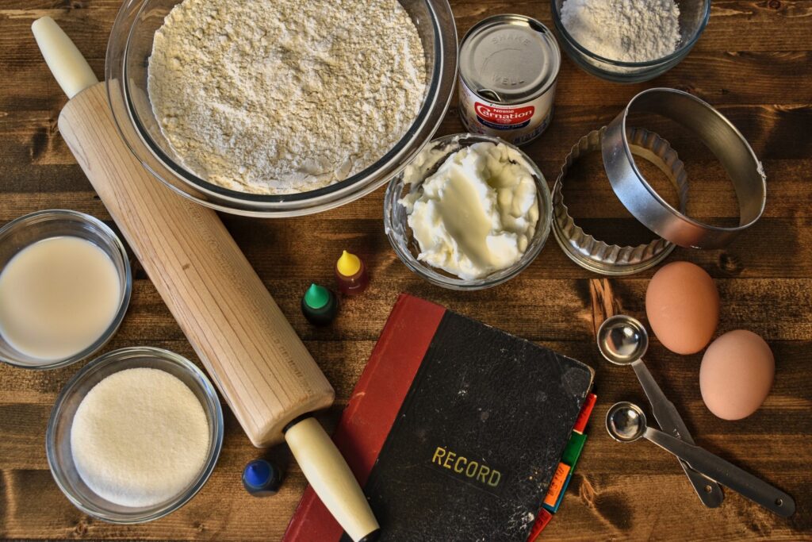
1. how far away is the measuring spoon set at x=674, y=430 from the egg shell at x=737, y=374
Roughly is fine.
50 mm
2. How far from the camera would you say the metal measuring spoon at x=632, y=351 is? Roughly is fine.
596 mm
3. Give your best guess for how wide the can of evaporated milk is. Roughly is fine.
59 mm
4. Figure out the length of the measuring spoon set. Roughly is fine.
159 mm
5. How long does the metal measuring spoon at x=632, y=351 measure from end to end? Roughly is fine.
134 mm
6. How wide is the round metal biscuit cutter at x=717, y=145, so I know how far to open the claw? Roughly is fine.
106 mm
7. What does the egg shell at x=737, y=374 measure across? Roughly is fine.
43 mm
